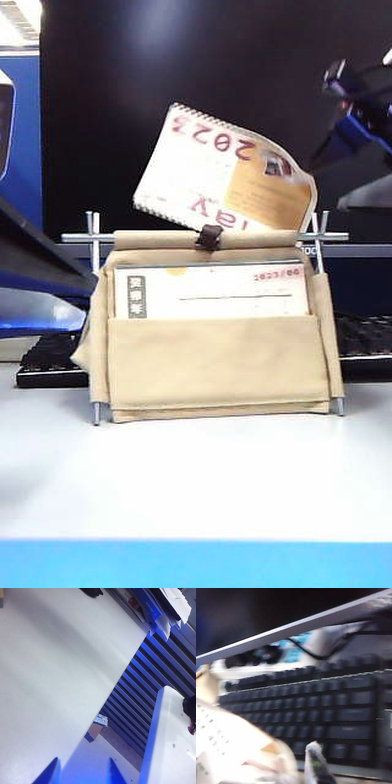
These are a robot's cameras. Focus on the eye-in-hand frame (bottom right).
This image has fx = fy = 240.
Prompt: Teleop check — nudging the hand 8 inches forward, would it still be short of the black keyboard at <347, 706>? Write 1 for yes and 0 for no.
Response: 0

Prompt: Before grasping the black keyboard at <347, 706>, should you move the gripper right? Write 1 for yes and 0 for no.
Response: 1

